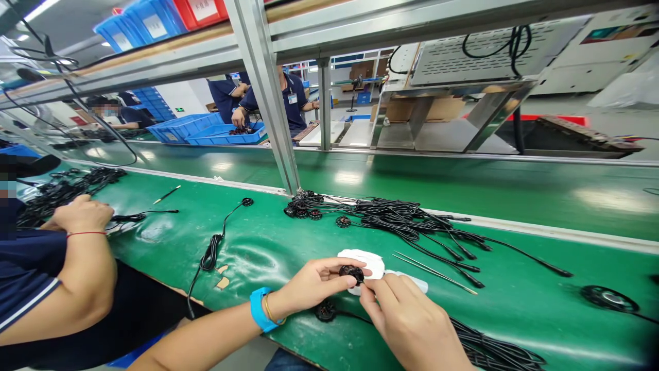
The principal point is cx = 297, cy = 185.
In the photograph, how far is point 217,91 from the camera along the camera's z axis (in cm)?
151.9

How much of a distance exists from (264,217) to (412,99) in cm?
129.1

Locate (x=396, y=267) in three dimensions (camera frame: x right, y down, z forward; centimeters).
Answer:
(20.5, 22.4, 33.4)

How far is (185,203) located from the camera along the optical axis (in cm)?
61.2

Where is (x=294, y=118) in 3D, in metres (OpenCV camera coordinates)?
(-0.023, -0.733, 1.329)

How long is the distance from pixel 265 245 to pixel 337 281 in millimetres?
224

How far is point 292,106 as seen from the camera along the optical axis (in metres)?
1.240

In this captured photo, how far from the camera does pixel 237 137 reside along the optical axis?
107.8 centimetres

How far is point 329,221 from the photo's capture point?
17.76 inches

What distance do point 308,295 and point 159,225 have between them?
55.4 cm

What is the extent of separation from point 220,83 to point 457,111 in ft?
6.068

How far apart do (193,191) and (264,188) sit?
1.028 ft

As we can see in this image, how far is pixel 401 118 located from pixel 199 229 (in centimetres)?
138.8

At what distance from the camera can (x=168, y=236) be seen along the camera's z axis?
1.600 ft

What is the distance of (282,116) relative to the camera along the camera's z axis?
348mm

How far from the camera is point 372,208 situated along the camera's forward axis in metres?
0.433

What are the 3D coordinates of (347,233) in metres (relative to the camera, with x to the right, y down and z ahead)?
(0.131, 0.164, 0.415)

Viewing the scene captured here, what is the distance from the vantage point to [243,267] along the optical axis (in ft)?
1.220
